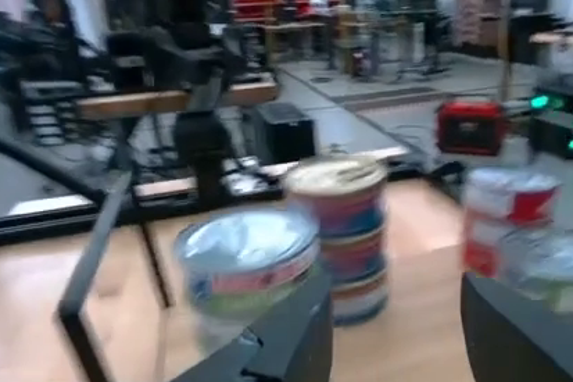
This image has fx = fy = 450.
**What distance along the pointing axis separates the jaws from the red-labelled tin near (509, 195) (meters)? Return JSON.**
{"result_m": 0.305}

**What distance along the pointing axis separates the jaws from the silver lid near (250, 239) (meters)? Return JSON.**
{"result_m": 0.163}

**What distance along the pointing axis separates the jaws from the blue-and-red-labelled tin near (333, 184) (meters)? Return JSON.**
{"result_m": 0.247}

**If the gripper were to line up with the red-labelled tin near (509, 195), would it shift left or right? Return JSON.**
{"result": "right"}

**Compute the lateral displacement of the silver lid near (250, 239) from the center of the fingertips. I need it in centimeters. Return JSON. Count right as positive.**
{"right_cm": -7.5}

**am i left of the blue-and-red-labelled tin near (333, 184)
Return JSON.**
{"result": false}

